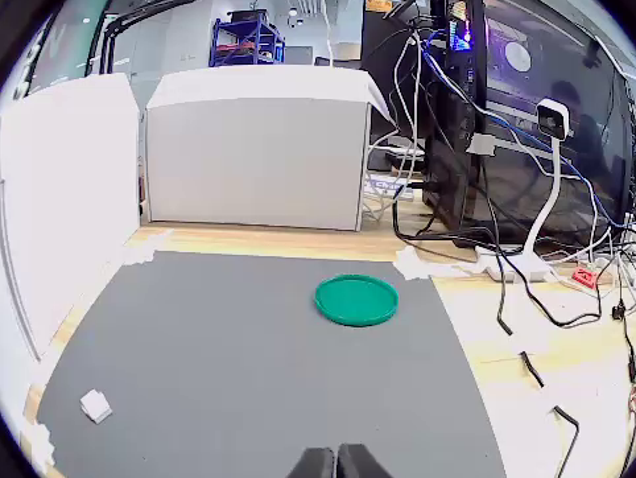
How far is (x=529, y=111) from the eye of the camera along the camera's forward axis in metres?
0.423

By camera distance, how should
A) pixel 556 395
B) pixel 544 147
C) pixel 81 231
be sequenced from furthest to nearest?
pixel 544 147 → pixel 81 231 → pixel 556 395

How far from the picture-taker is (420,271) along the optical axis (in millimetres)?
453

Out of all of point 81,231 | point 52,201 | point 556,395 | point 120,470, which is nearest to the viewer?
point 120,470

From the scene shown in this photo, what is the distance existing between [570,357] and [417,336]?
0.612 ft

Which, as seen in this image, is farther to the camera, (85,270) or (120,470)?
(85,270)

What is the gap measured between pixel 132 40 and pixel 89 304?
13.597ft

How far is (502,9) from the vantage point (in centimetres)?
34.9

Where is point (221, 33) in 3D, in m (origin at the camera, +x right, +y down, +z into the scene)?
(-1.347, -2.809, 4.031)

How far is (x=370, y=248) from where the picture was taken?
1.671 feet

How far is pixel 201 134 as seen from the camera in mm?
497

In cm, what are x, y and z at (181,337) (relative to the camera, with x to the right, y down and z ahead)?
(-12.7, 9.0, 31.4)

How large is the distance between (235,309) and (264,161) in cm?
23.5

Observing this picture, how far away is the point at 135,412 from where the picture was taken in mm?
218

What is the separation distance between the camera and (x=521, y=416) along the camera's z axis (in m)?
0.224

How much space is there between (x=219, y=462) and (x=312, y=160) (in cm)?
41.4

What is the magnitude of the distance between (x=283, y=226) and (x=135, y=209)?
24.7cm

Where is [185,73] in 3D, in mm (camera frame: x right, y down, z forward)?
(-221, -275, 507)

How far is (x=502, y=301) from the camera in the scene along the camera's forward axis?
0.383 m

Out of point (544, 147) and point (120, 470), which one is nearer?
point (120, 470)

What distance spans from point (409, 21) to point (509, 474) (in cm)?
64.6

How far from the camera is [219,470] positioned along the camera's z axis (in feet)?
0.610

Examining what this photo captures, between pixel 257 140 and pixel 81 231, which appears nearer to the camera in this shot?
pixel 81 231
